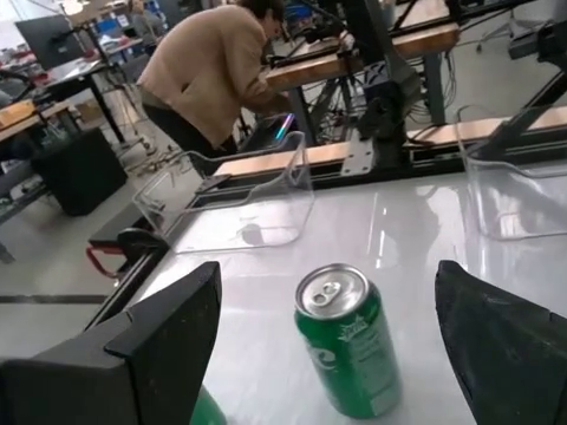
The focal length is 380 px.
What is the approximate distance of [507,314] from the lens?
7.2 cm

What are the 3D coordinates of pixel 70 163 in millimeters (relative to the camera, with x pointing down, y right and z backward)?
(-452, -1961, -3575)

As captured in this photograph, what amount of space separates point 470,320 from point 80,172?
13.430 feet

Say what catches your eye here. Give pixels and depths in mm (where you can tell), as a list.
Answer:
- person (215, 71)
- green can (346, 342): 256 mm

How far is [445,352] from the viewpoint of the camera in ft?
1.12

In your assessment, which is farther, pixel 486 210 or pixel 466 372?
pixel 486 210

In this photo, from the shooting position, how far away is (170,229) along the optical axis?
66.9 centimetres

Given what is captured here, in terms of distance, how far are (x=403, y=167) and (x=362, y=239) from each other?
0.17 meters

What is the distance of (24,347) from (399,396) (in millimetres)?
2548

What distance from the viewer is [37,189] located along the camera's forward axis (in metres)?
3.77

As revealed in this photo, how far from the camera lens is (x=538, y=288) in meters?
0.37

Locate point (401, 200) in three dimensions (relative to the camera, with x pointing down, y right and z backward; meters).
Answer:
(-0.019, 0.177, -0.571)

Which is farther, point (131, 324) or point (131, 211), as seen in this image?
point (131, 211)

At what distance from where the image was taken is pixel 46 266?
3.03 meters

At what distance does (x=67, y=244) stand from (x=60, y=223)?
0.62 metres

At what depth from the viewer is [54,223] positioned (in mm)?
3792

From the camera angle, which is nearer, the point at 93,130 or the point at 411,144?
the point at 411,144

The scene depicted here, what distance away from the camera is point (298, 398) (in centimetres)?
35.3
